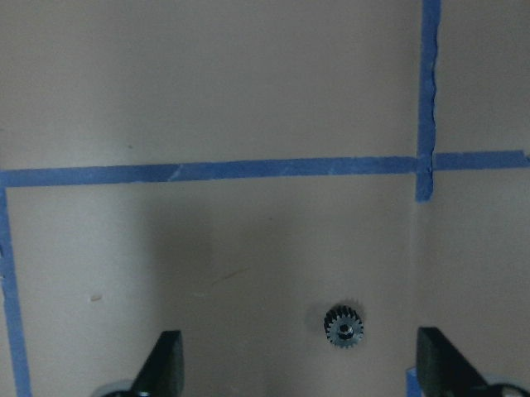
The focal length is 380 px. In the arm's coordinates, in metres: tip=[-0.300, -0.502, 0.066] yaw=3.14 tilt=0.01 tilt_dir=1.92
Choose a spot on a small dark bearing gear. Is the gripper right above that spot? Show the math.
Small dark bearing gear: pixel (344, 325)
Going straight down, the gripper lands at: (288, 284)
Error right in the picture: about 0.031 m
Error up in the picture: about -0.024 m
Picture right, in the arm's axes = (cos(yaw), sin(yaw)) = (cos(3.14), sin(3.14)) = (-1.000, 0.002)
Picture up, in the arm's axes = (-sin(yaw), cos(yaw)) = (-0.002, -1.000)
Move = error right * picture right + error up * picture up = 0.031 * (-1.000, 0.002) + (-0.024) * (-0.002, -1.000) = (-0.031, 0.024) m
Goal = tip + move = (-0.300, -0.502) + (-0.031, 0.024) = (-0.331, -0.478) m
Length of the move = sqrt((-0.031)^2 + 0.024^2) = 0.039 m
Lined up (within 0.02 m)? 0.039 >= 0.02, so no
